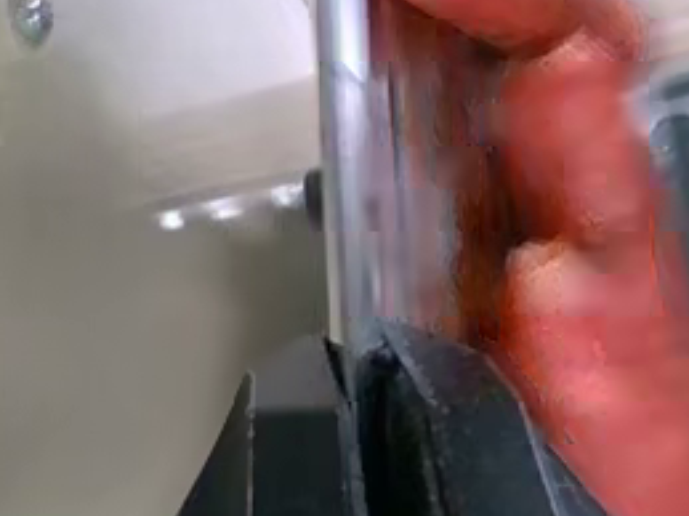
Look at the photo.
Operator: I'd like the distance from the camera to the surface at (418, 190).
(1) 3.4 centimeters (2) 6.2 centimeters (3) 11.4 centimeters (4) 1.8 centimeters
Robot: 3
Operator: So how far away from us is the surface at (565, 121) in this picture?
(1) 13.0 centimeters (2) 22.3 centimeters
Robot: 1
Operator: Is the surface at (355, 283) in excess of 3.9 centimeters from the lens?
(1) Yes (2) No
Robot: 1
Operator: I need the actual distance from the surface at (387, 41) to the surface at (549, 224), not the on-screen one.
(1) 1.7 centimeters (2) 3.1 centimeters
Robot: 2
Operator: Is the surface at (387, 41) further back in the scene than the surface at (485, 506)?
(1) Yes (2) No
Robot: 1
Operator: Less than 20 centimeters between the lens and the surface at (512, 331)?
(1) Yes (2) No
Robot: 1
